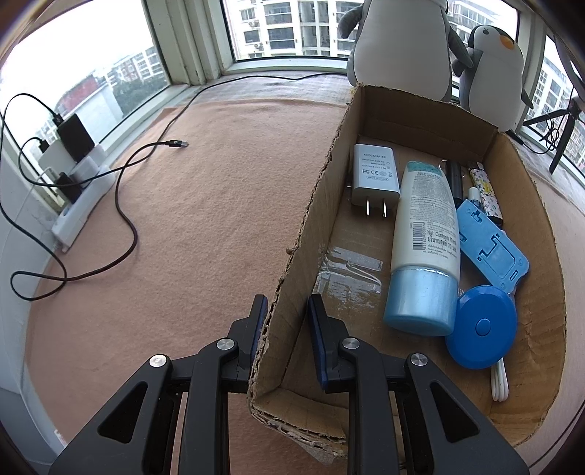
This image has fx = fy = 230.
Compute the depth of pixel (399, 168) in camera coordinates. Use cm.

approx. 18.5 cm

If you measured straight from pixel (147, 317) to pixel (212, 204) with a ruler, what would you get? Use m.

approx. 0.110 m

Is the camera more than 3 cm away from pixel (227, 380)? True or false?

true

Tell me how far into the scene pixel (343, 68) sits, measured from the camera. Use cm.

approx. 33.8 cm

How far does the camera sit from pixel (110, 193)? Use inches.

approx. 8.8 in

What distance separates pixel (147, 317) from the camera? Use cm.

approx. 14.0 cm

